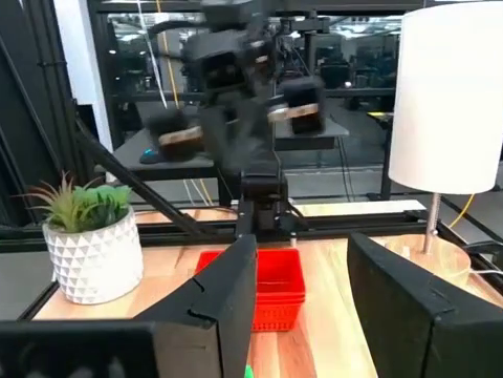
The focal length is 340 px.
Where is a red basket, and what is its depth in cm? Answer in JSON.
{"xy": [275, 319], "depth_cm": 46.2}
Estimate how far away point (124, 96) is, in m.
3.450
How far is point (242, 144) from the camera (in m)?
0.339
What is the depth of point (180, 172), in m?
1.100
